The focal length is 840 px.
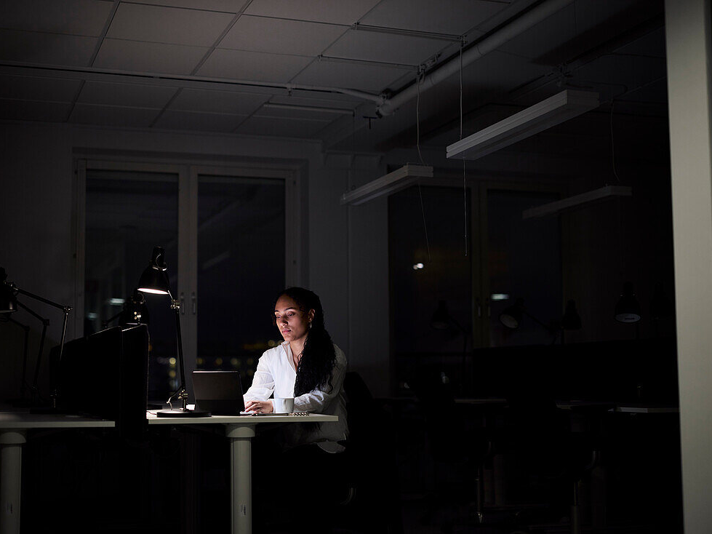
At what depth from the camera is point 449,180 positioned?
7773mm

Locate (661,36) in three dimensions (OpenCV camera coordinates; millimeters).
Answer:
(1790, -1349, 4990)

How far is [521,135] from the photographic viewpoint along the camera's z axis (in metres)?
4.57

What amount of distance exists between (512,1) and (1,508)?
132 inches

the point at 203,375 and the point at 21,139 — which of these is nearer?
the point at 203,375

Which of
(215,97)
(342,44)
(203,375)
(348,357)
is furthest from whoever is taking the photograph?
(348,357)

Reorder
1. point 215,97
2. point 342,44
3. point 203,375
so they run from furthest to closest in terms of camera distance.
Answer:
1. point 215,97
2. point 342,44
3. point 203,375

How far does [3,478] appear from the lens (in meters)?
3.23

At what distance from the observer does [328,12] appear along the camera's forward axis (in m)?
4.46

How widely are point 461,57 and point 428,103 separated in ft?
3.24

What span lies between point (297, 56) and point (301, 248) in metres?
2.38

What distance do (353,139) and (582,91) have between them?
2899mm

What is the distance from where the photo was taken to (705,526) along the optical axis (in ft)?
9.06

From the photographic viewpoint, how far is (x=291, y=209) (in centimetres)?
728

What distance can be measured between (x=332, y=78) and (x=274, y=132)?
140 cm

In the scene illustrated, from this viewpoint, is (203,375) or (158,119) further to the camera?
(158,119)

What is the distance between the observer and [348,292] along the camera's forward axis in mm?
7086

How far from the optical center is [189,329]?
685cm

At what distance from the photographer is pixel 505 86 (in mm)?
5803

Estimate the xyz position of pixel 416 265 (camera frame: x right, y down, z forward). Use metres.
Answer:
(0.54, -0.02, 7.64)

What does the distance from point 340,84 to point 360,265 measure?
1.89 m

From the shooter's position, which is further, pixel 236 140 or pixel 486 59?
pixel 236 140

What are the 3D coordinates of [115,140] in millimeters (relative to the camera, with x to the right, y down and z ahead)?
(-1911, -1007, 6670)
